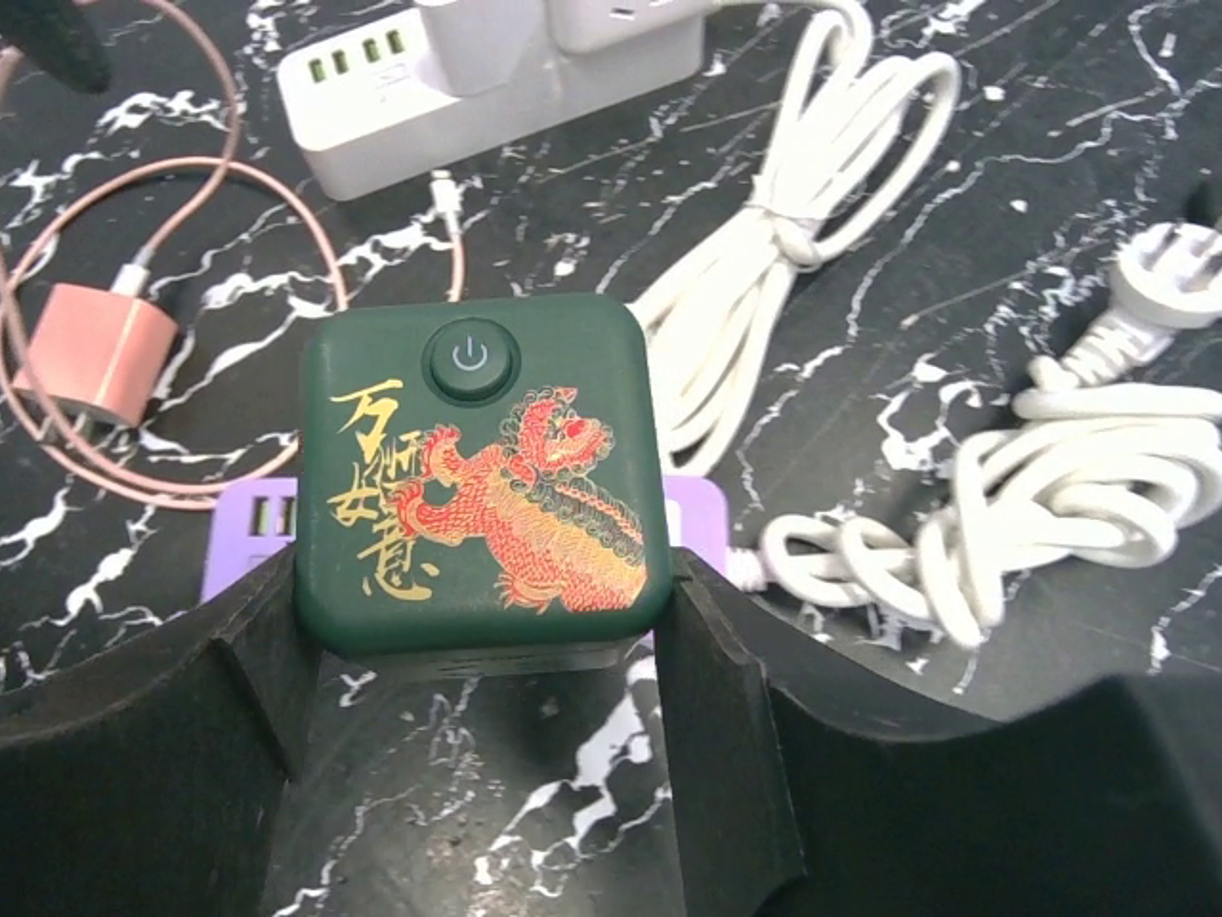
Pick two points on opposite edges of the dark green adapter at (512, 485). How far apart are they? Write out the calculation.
Actual size ≈ 5.5 cm
Endpoints: (298, 499), (660, 477)
Size in the image = √((660 - 298)² + (499 - 477)²) = 363 px
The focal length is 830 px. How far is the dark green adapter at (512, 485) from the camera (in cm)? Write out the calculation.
Distance from the camera = focal length · actual size / size in the image = 830 · 5.5 / 363 = 12.6 cm
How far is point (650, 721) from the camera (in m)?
0.255
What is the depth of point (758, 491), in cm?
27.2
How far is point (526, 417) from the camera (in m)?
0.127
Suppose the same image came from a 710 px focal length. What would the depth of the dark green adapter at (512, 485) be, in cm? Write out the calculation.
Distance from the camera = focal length · actual size / size in the image = 710 · 5.5 / 363 = 10.8 cm
